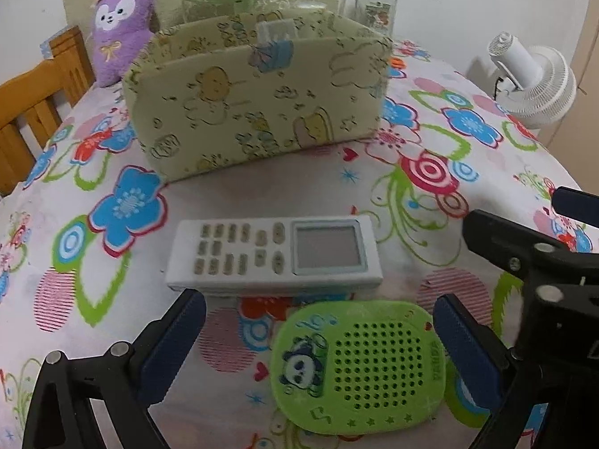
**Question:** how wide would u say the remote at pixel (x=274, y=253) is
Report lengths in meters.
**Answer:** 0.046

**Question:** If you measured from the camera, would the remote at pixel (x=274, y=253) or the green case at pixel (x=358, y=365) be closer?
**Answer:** green case

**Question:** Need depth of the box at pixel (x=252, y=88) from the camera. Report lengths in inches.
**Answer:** 6.6

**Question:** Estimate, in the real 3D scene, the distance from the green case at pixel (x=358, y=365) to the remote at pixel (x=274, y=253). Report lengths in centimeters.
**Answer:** 7.5

